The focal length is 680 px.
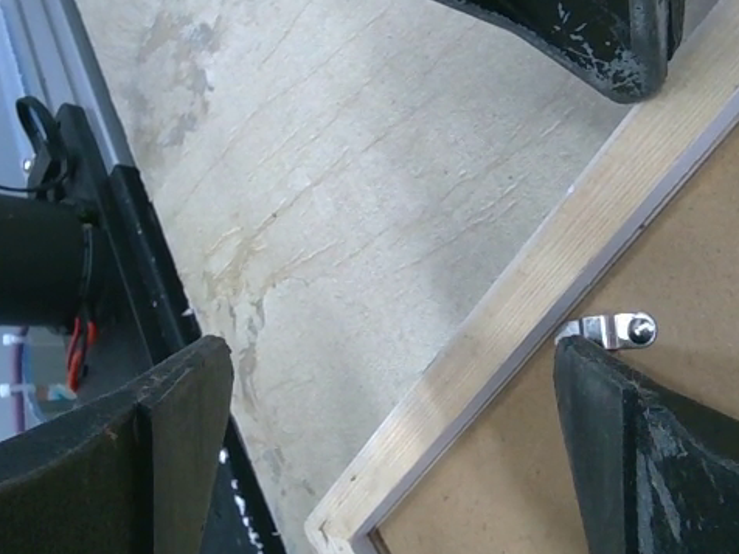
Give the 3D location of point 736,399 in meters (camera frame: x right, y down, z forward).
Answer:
(0.071, 0.024, 0.126)

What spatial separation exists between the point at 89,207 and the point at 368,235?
0.604 feet

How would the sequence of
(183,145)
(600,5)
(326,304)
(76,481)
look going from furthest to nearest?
(183,145)
(326,304)
(600,5)
(76,481)

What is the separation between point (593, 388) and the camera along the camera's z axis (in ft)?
0.395

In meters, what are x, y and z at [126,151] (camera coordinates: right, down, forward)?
(-0.127, -0.066, 0.359)

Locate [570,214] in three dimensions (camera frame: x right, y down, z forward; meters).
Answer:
(0.044, -0.013, 0.144)

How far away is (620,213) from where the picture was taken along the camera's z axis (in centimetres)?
13.7

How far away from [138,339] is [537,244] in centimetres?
20.7

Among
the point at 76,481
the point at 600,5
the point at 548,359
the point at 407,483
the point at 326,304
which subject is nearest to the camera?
the point at 76,481

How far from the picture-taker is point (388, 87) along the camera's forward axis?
215mm

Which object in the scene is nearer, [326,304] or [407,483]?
[407,483]

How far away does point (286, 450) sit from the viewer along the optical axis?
9.42 inches

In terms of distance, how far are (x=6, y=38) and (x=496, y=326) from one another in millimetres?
481

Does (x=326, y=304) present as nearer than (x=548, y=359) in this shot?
No

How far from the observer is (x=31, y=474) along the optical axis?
76 millimetres

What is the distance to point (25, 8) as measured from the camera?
1.552 feet

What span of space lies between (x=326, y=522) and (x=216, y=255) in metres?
0.130

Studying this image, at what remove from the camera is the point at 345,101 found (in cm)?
23.0

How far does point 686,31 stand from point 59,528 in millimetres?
152

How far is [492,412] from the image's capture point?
16.6cm

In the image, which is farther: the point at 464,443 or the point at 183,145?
the point at 183,145

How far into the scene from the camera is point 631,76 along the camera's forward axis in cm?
12.5
